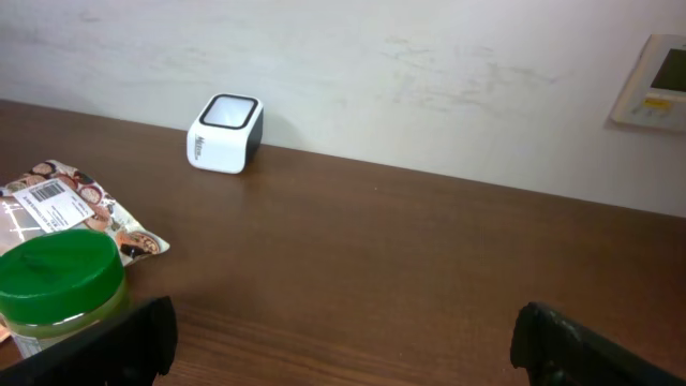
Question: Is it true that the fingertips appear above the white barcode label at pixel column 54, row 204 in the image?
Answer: No.

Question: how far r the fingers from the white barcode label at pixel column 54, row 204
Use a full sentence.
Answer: The separation between the fingertips and the white barcode label at pixel column 54, row 204 measures 37.1 centimeters.

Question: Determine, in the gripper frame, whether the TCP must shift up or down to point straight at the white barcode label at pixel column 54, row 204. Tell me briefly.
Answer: It's down in the gripper's frame.

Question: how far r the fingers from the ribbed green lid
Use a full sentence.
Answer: The separation between the fingertips and the ribbed green lid measures 21.3 centimeters.

